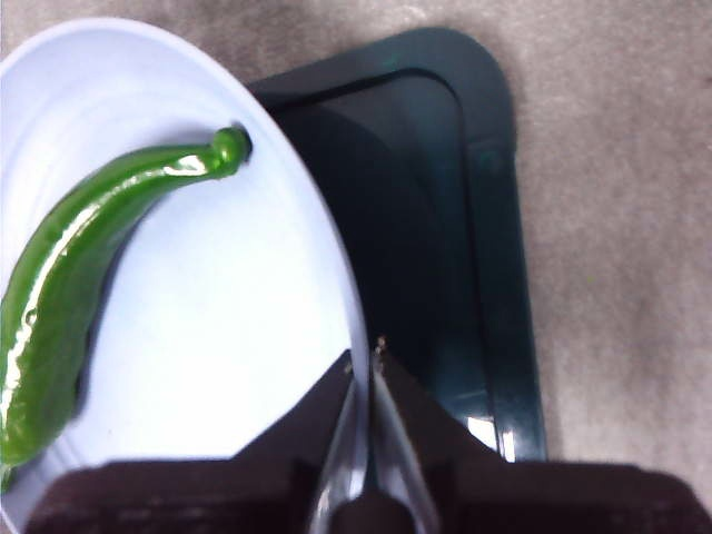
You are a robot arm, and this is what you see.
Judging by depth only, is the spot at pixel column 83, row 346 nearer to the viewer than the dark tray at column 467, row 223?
no

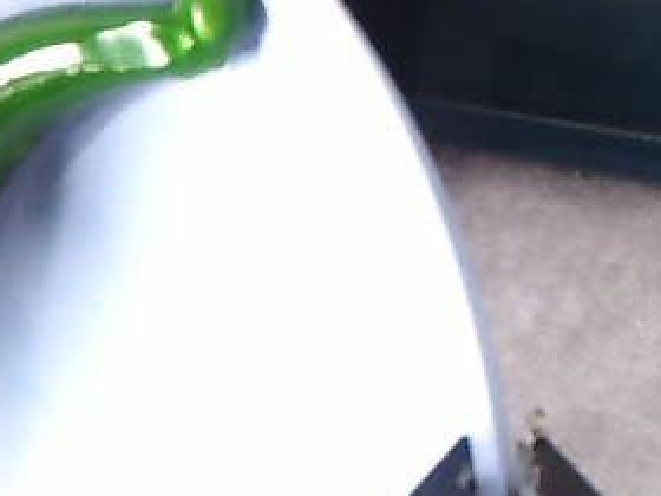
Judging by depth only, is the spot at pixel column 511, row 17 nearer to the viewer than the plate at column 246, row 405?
no

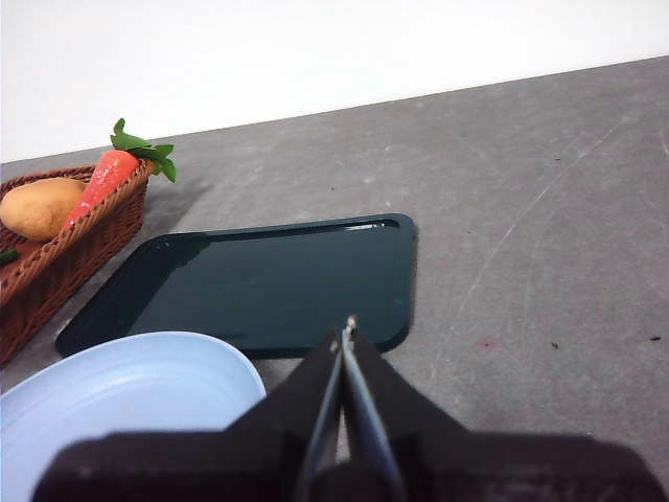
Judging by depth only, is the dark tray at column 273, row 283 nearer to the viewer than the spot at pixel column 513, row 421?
no

